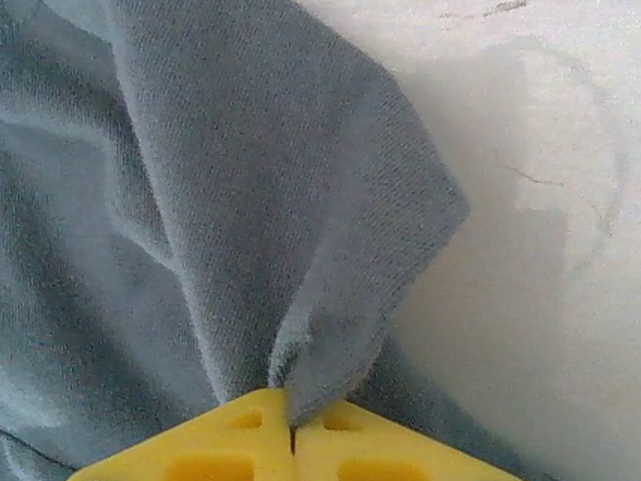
5 centimetres: is the t-shirt near 156,182 farther than that from the camera? Return a boolean.

True

Say the depth of the surface at 453,303. Roughly is fine.

13 centimetres

Distance of the surface at 128,161 from the lens? Roughly is fine.

13 centimetres

How far does the surface at 41,120 lie from the point of view of this shot? Roughly is fine.

13 centimetres

Is the surface at 235,231 or is the surface at 75,227 the farther one from the camera?

The surface at 75,227

How far off is the surface at 2,42 from the t-shirt near 156,182? Roughly is fine.

6 centimetres

distance the surface at 41,120 and the surface at 279,152
Roughly is fine.

6 centimetres

What's the z-distance of the surface at 2,42 from the camera? Roughly is fine.

13 centimetres

